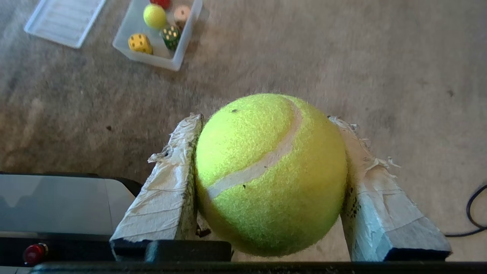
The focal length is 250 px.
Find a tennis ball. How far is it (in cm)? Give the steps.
Location: (154, 13)
Edge pixels: (143, 16), (166, 16)
Size in pixels = 166 - 143 = 23 px
True size ~ 6.6 cm
Depth = focal length * true size / size in pixels = 250 * 6.6 / 23 = 71.7 cm
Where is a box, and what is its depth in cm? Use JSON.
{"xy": [166, 59], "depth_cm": 67.1}
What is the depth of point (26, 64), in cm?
73.3
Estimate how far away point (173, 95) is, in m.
0.714
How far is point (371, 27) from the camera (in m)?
0.772
